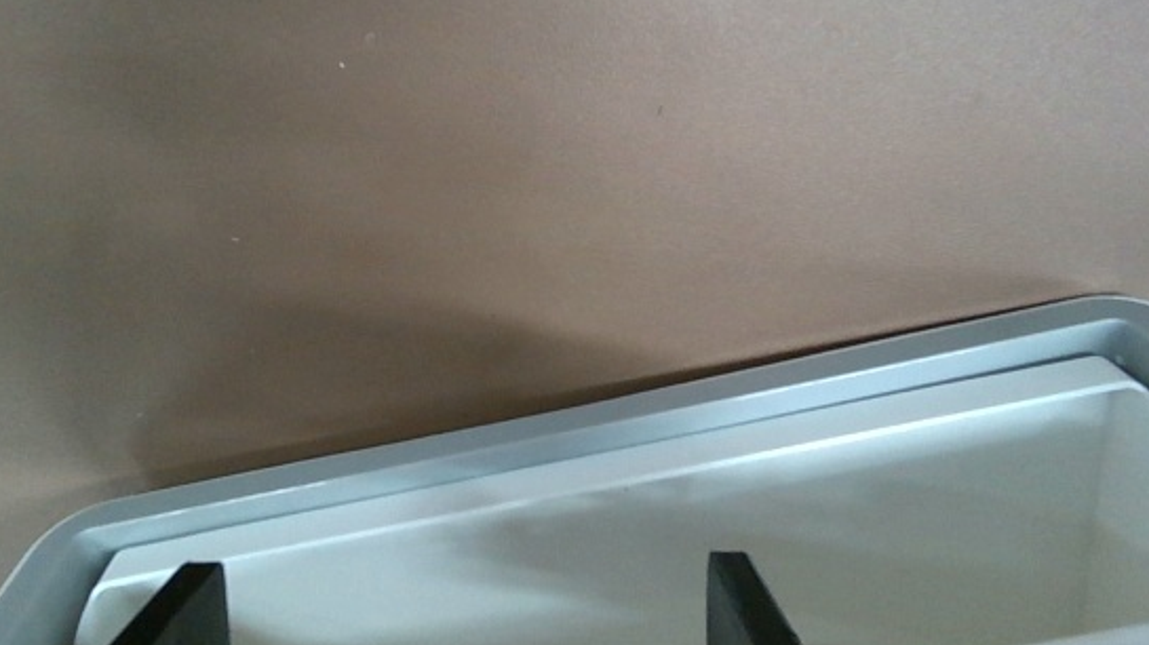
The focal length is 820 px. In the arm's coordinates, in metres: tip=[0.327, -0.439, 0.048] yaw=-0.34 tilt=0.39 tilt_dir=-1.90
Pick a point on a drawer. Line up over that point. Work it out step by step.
Drawer: pixel (582, 445)
Spot straight below the gripper: (481, 439)
Offset right in the picture ≈ 0.025 m
Offset up in the picture ≈ -0.001 m
Picture right, in the arm's axes = (cos(yaw), sin(yaw)) = (cos(-0.34), sin(-0.34)) = (0.943, -0.333)
Picture up, in the arm's axes = (-sin(yaw), cos(yaw)) = (0.333, 0.943)
Move = offset right × picture right + offset up × picture up = 0.025 × (0.943, -0.333) + (-0.001) × (0.333, 0.943) = (0.023, -0.009) m
Goal = tip + move = (0.327, -0.439) + (0.023, -0.009) = (0.350, -0.448) m
Length of the move = √(0.023² + (-0.009)²) = 0.025 m
Lined up already (within 0.02 m)? 0.025 ≥ 0.02, so no
